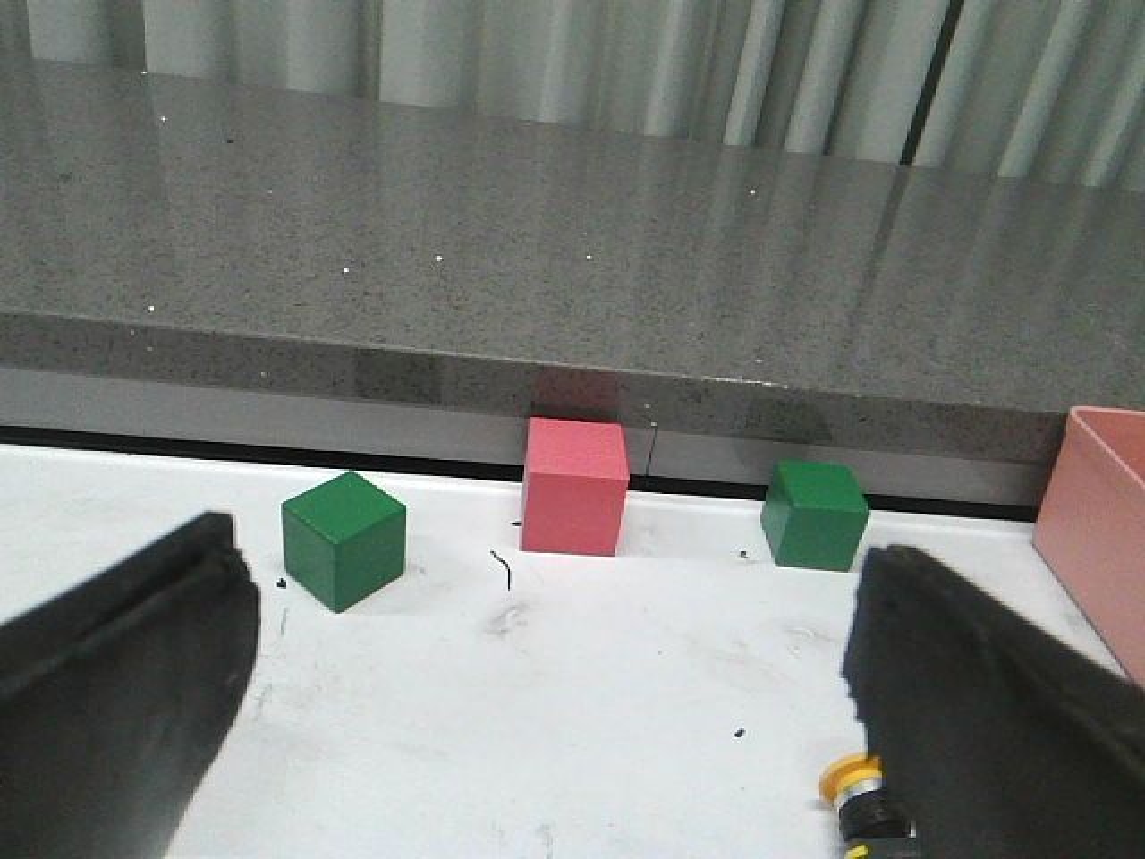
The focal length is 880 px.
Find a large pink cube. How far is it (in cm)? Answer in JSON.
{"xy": [575, 457], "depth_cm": 52.8}
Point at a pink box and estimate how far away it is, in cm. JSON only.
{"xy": [1092, 519], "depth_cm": 54.5}
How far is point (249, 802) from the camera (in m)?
0.380
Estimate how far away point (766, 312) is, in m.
0.668
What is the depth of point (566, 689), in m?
0.454
